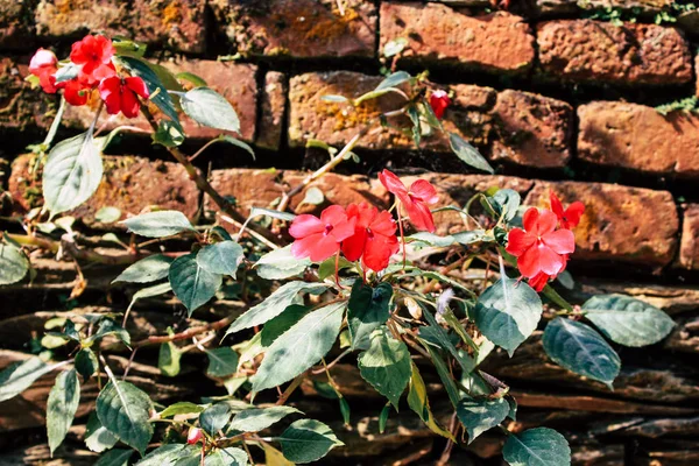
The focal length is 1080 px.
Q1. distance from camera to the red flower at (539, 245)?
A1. 27.4 inches

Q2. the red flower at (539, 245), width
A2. 1.7 inches

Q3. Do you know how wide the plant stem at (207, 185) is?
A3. 0.3 inches

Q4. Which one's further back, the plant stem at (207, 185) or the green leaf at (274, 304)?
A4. the plant stem

